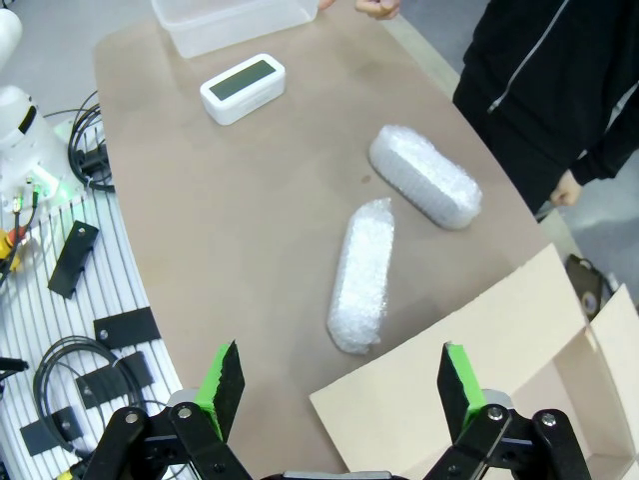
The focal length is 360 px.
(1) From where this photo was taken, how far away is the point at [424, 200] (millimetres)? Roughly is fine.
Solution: 496 mm
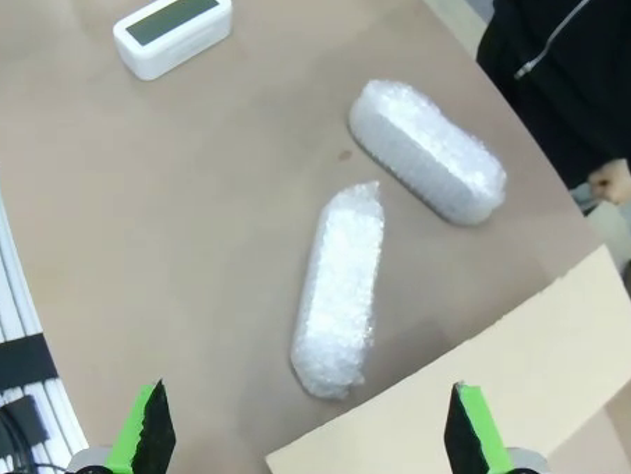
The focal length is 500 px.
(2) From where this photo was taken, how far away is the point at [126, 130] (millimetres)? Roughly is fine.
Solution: 516 mm
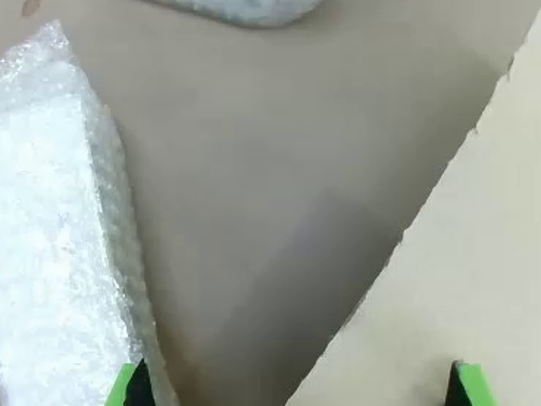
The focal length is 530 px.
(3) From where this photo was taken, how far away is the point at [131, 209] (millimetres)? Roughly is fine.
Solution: 240 mm
